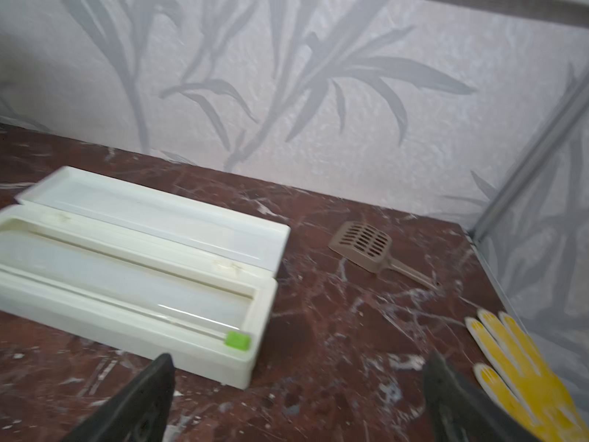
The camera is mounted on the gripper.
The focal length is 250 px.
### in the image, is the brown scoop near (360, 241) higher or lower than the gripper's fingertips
Higher

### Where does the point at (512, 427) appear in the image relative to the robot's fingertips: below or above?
Below

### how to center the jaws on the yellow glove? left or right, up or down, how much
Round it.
Right by 29 cm, down by 22 cm

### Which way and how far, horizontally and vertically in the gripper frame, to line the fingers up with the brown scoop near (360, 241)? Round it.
Right by 11 cm, down by 14 cm

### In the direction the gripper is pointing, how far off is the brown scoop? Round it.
32 cm

